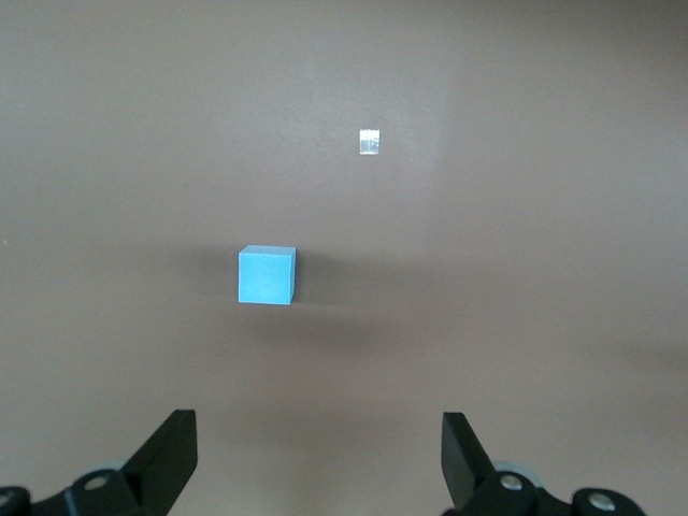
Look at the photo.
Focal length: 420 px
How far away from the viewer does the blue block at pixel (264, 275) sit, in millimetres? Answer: Close to 490mm.
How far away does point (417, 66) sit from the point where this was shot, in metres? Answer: 0.502m.
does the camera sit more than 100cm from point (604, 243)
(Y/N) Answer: N
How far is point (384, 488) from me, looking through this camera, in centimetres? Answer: The depth is 62.3cm.
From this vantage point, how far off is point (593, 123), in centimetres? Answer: 52.4cm or so.
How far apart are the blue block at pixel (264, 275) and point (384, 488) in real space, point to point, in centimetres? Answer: Close to 38.3cm.
